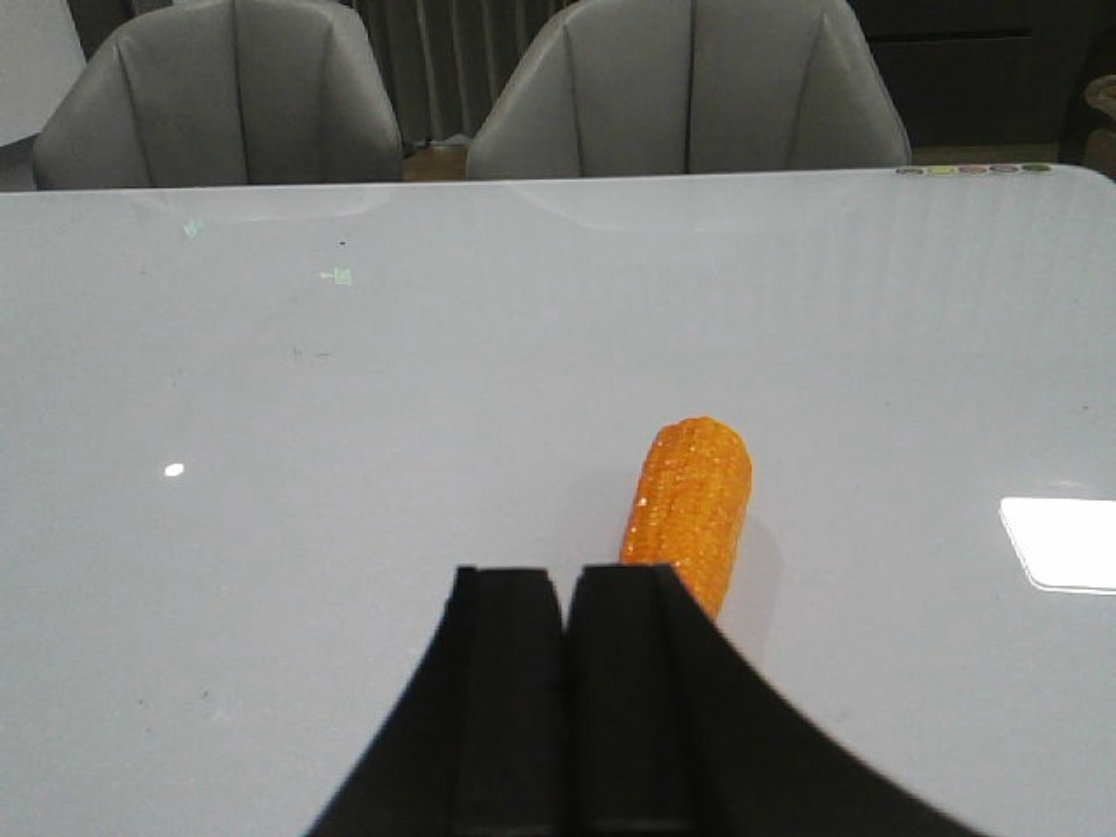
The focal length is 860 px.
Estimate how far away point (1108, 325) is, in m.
0.53
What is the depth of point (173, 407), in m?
0.51
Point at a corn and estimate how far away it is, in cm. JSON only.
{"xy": [694, 480], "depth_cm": 34.6}
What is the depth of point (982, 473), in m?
0.41
